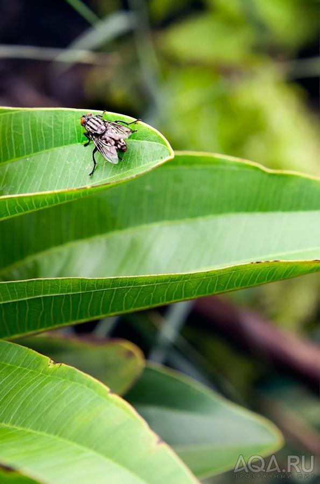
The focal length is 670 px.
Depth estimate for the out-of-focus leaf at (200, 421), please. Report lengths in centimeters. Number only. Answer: 18.9
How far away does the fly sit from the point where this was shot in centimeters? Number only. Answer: 14.0
